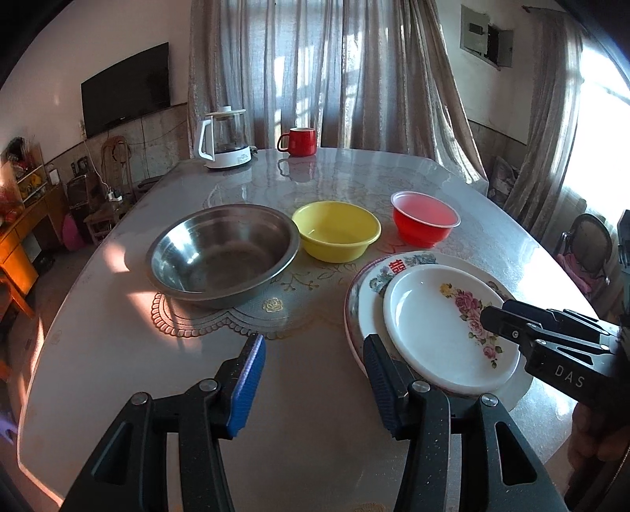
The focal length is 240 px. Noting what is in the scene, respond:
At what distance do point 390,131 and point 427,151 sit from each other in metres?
0.323

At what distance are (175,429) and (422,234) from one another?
1.137ft

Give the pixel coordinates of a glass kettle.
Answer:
[224, 138]

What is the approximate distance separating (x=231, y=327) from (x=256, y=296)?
4.6 cm

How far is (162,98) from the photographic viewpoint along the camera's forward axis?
125.1cm

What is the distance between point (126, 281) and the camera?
0.880ft

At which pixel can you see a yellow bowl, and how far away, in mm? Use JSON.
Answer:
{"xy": [337, 230], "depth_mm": 353}

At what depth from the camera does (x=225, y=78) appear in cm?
125.8

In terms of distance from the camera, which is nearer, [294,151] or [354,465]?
[354,465]

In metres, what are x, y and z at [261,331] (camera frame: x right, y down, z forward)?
(-0.051, 0.055, 0.229)

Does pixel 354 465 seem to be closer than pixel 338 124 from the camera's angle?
Yes

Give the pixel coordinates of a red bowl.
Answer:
[425, 222]

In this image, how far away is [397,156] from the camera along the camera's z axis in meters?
0.776

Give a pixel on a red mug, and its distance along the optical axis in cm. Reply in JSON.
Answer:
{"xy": [297, 142], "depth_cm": 65.6}

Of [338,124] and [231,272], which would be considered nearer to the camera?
[231,272]

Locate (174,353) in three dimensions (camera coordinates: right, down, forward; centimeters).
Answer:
(-13.6, 7.7, 19.9)

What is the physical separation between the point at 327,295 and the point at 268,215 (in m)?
0.125

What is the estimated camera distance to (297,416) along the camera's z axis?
0.551 ft

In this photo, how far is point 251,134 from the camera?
159.8cm

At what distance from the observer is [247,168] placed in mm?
601

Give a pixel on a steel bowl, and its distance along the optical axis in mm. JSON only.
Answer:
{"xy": [222, 256], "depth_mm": 302}

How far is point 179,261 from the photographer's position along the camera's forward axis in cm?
26.3

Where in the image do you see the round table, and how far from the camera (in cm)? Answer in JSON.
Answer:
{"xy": [117, 354], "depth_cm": 18.7}
